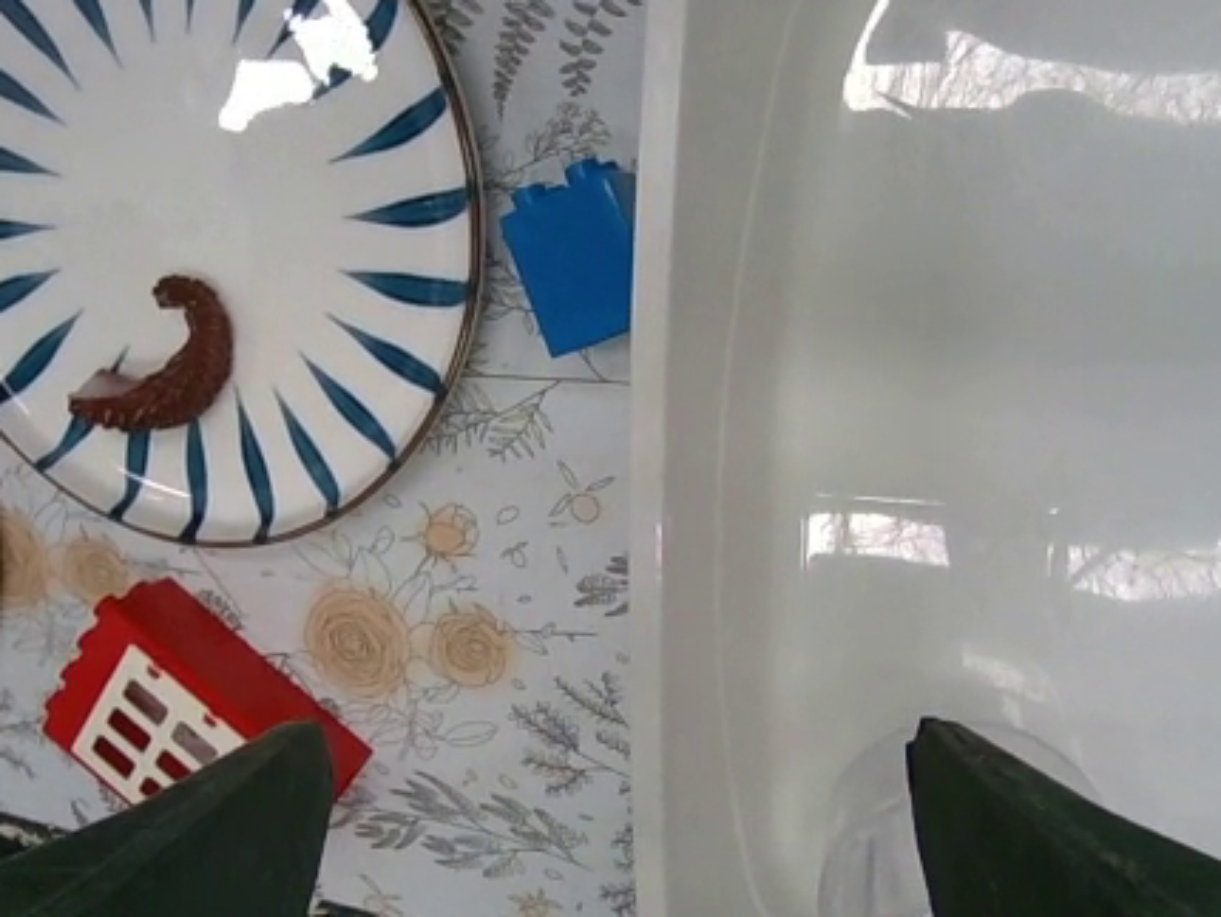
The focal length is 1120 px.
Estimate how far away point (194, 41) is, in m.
0.32
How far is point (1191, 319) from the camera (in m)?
0.27
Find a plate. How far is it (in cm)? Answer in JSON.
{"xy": [208, 92], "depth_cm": 32.4}
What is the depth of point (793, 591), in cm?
32.2
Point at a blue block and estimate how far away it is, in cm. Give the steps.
Position in the image: (566, 234)
Edge pixels: (559, 184), (617, 332)
Span in the image = sqrt((617 - 559)**2 + (332 - 184)**2) = 159 px
Real span ~ 3.9 cm
Depth = focal length * real span / span in the image = 1120 * 3.9 / 159 = 27.5 cm
